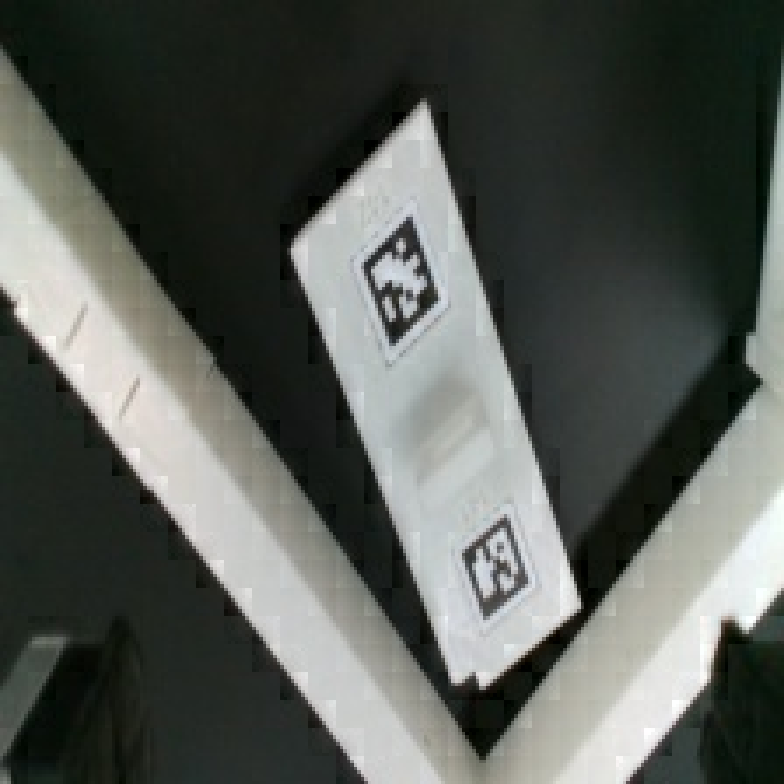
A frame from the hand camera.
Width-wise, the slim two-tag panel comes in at 0.055m.
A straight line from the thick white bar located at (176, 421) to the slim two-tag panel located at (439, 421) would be 0.089m long.
